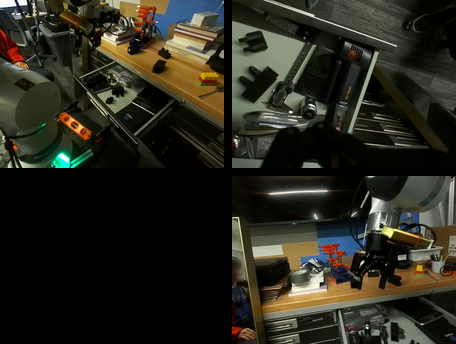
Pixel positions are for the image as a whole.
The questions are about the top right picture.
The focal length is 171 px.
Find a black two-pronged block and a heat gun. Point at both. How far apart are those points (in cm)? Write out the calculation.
Black two-pronged block: at (259, 85), depth: about 36.8 cm
Heat gun: at (350, 82), depth: about 40.1 cm
Difference in the image plane: about 19.5 cm
Depth difference = 40.1 - 36.8 = 3.3 cm
Straight-line distance = sqrt(difference in the image plane^2 + depth difference^2) = sqrt(19.5^2 + 3.3^2) = 19.8 cm
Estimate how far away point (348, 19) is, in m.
1.264
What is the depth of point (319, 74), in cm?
42.1
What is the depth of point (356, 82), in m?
0.413
